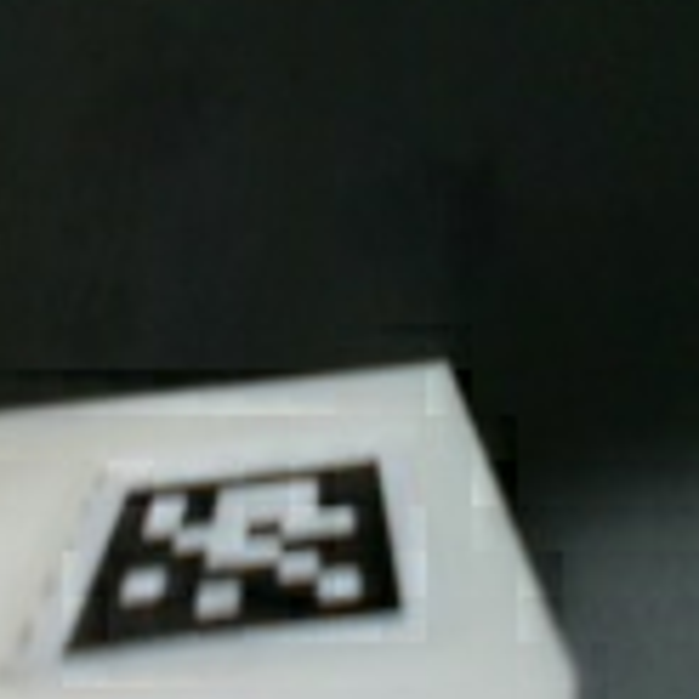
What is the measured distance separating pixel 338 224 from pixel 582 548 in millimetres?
31

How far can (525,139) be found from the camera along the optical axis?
0.086 metres

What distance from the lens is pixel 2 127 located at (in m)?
0.085

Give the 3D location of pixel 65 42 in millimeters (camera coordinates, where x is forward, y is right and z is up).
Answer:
(84, -27, 16)

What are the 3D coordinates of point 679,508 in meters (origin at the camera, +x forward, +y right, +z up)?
(0.092, 0.033, -0.009)

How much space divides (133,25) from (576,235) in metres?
0.044

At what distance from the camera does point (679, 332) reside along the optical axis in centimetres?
8.9

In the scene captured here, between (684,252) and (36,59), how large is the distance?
0.206 feet

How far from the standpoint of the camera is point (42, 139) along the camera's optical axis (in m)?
0.086

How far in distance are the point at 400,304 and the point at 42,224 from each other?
0.115 ft

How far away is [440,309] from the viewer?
0.088 meters

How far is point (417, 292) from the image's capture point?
8.8 centimetres

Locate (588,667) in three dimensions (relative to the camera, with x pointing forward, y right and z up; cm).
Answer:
(9.4, 2.5, -1.9)

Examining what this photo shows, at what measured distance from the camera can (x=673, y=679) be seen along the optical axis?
9.4cm

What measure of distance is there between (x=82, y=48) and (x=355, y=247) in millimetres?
28

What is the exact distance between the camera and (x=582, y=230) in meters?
0.087

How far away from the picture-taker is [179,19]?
84mm
